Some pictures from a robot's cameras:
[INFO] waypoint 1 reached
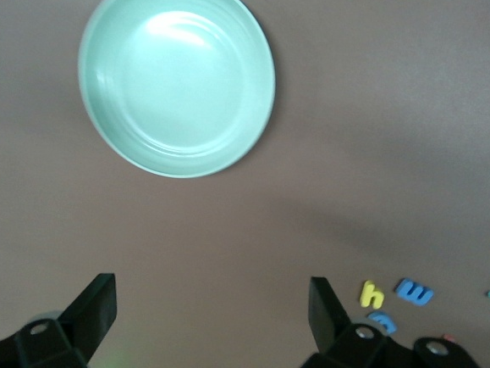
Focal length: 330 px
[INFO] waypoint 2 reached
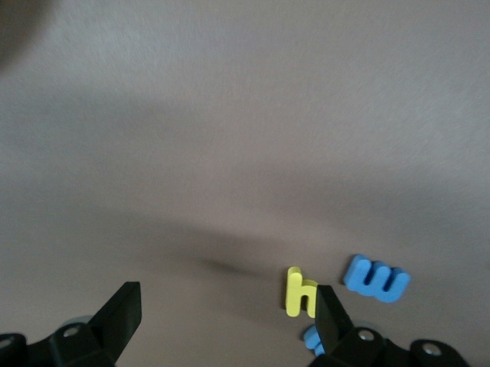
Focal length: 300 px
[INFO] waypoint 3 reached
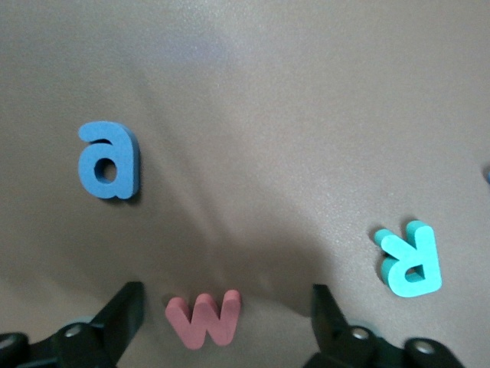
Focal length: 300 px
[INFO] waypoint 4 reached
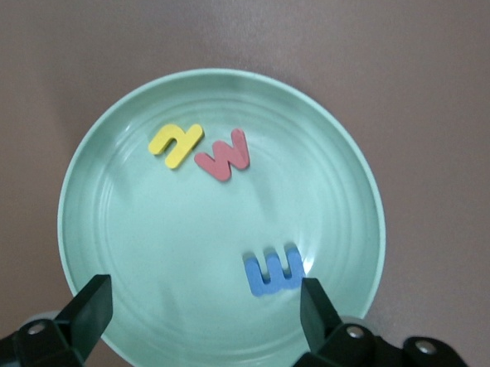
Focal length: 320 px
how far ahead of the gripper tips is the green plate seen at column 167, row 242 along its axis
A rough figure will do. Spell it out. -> Fifty-six millimetres
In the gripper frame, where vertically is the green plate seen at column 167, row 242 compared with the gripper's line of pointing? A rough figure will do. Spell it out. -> Nine millimetres up
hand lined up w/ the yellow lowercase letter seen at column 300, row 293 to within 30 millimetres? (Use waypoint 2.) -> No
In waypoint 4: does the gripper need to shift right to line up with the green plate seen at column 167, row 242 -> No
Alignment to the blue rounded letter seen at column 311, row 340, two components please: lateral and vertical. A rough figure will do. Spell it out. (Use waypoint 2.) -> Fifty-five millimetres to the right, forty-nine millimetres down
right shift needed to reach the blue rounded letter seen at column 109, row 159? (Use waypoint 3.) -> No
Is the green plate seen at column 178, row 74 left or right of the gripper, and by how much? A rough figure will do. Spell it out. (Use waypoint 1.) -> Forty-nine millimetres to the left
